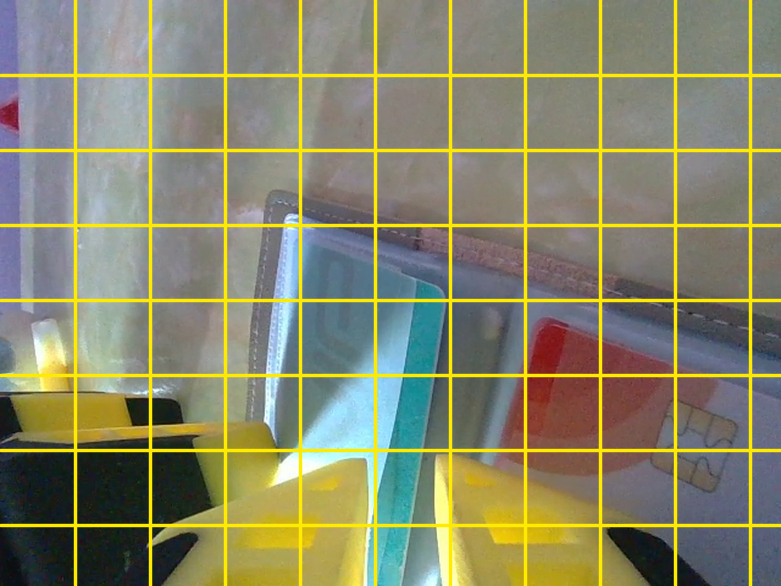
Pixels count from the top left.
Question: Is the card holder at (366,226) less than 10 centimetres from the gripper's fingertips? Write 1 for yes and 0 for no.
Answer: 1

